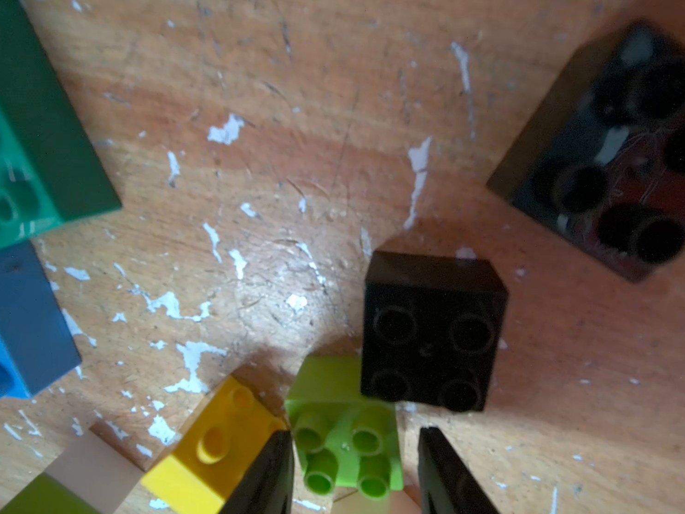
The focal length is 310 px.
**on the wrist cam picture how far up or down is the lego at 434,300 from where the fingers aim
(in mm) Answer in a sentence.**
From the hand camera's perspective, the lego at 434,300 is offset from the gripper centerline by 50mm up.

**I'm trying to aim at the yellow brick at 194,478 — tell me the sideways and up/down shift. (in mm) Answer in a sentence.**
The sideways and vertical offset from the gripper's axis to the yellow brick at 194,478 is 47mm left and 2mm down.

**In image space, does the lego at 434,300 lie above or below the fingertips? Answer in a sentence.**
In the photo, the lego at 434,300 is above the fingertips.

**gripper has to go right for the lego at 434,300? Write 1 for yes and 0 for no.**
1

